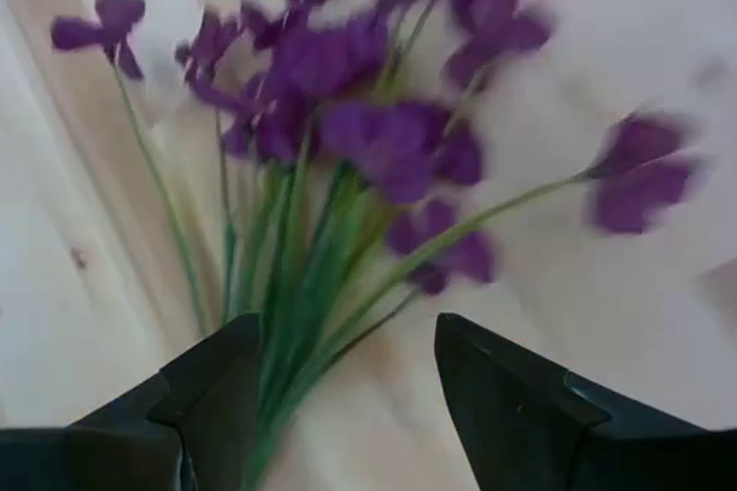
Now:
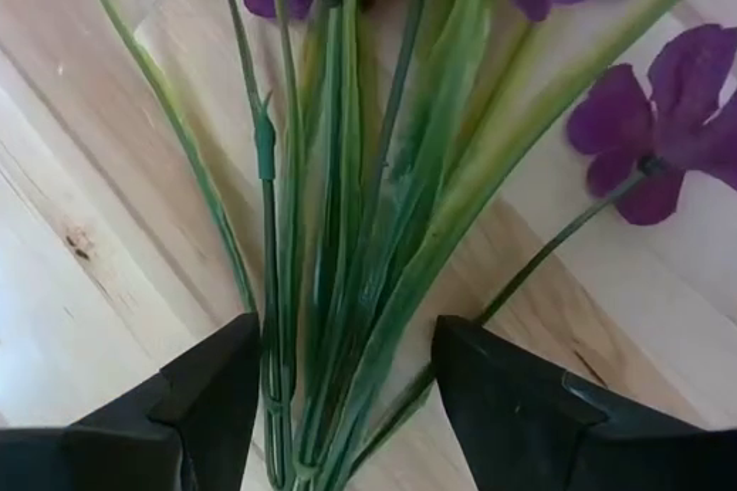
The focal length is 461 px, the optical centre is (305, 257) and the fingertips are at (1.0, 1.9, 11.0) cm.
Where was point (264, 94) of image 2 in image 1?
[234, 209]
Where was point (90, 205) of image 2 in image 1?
[97, 234]
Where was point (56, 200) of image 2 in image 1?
[73, 226]
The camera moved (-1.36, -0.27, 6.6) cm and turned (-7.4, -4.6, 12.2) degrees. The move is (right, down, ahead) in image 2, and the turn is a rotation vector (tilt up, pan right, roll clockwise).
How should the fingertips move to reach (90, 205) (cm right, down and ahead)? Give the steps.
Same point in image 1: (97, 234)
Lens distortion: small
Without the rotation = (97, 234) rotated by (7.4, 4.6, -12.2) degrees = (132, 216)
Shift in x = 132 - 90 = 42 px
Pixels from centre = 132 - 305 = -173 px
Depth = (focal length × move right - pixels from centre × move ahead) / shift = (461 × (-1.36) - (-173) × 6.6) / 42 = (-626.96 - (-1141.8)) / 42 = 514.84 / 42 = 12.3 cm
Right of the camera = (x - centre x) × depth / focal length = (90 - 305) × 12.3 / 461 = -5.7 cm
Down from the camera = (y - centre y) × depth / focal length = (205 - 257) × 12.3 / 461 = -1.4 cm
From the fingertips = (right, down, depth) - fingertips = (-5.7, -1.4, 12.3) - (1.0, 1.9, 11.0) = (-6.7, -3.3, 1.3) cm
Between the fingers? no
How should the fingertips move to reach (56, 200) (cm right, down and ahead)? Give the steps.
Same point in image 1: (73, 226)
Lens distortion: small
Without the rotation = (73, 226) rotated by (7.4, 4.6, -12.2) degrees = (108, 213)
Shift in x = 108 - 56 = 52 px
Pixels from centre = 108 - 305 = -197 px
Depth = (focal length × move right - pixels from centre × move ahead) / shift = (461 × (-1.36) - (-197) × 6.6) / 52 = (-626.96 - (-1300.2)) / 52 = 673.24 / 52 = 12.9 cm
Right of the camera = (x - centre x) × depth / focal length = (56 - 305) × 12.9 / 461 = -7.0 cm
Down from the camera = (y - centre y) × depth / focal length = (200 - 257) × 12.9 / 461 = -1.6 cm
From the fingertips = (right, down, depth) - fingertips = (-7.0, -1.6, 12.9) - (1.0, 1.9, 11.0) = (-8.0, -3.5, 1.9) cm
Between the fingers? no
